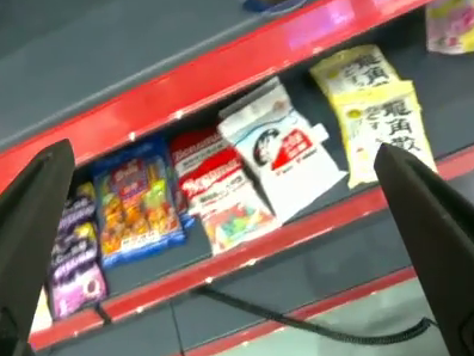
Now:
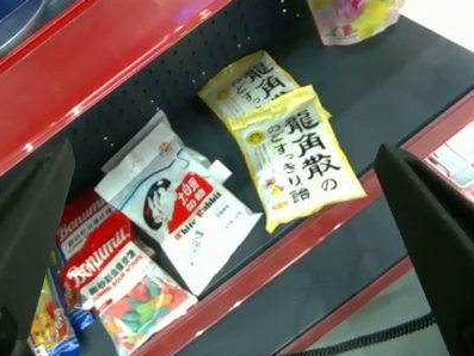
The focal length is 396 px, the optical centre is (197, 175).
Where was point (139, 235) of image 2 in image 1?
[244, 168]
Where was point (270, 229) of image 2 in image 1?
[351, 185]
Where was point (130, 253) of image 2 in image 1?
[238, 178]
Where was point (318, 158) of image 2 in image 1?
[404, 139]
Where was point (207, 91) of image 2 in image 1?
[318, 68]
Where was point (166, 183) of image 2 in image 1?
[276, 132]
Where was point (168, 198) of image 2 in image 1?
[275, 144]
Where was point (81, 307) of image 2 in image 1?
[187, 212]
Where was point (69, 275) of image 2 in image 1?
[184, 186]
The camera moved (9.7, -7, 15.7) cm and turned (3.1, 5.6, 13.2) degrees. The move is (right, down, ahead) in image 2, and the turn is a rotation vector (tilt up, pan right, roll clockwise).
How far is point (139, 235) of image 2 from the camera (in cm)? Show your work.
In image 1: (244, 168)
Lens distortion: small
Without the rotation = (244, 168) rotated by (-3.1, -5.6, -13.2) degrees = (205, 183)
Disparity in x = 205 - 139 = 66 px
Pixels from centre = 205 - 197 = 8 px
Depth = (focal length × move right - pixels from centre × move ahead) / disparity = (396 × 9.7 - 8 × 15.7) / 66 = (3841.2 - 125.6) / 66 = 3715.6 / 66 = 56.3 cm
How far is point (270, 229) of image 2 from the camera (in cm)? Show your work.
In image 1: (351, 185)
Lens distortion: small
Without the rotation = (351, 185) rotated by (-3.1, -5.6, -13.2) degrees = (309, 176)
Disparity in y = 176 - 229 = -53 px
Pixels from centre = 176 - 175 = 1 px
Depth = (focal length × move down - pixels from centre × move ahead) / disparity = (396 × (-7) - 1 × 15.7) / (-53) = (-2772 - 15.7) / (-53) = -2787.7 / (-53) = 52.6 cm
